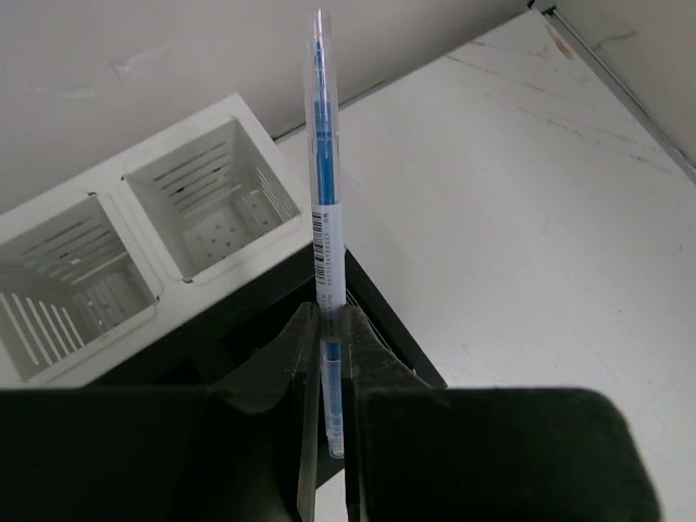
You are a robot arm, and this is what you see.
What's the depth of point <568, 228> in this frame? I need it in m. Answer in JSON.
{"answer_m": 0.400}
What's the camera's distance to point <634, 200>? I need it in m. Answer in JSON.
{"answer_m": 0.413}
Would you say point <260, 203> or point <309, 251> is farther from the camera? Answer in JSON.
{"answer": "point <260, 203>"}
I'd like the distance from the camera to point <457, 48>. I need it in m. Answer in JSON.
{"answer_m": 0.457}
